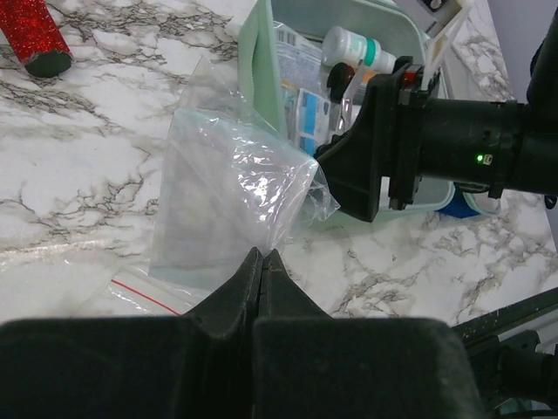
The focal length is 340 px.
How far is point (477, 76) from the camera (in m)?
0.63
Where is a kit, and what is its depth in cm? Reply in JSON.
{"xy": [260, 65], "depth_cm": 32.5}
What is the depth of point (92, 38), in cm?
32.5
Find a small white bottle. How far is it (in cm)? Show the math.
Location: (353, 48)
Opposite edges: (321, 46), (386, 52)
Apparent size = sqrt((386 - 321)^2 + (52 - 46)^2) = 65 px
Physical size: about 7.6 cm
Depth = focal length * physical size / apparent size = 340 * 7.6 / 65 = 39.8 cm
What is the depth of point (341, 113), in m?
0.39
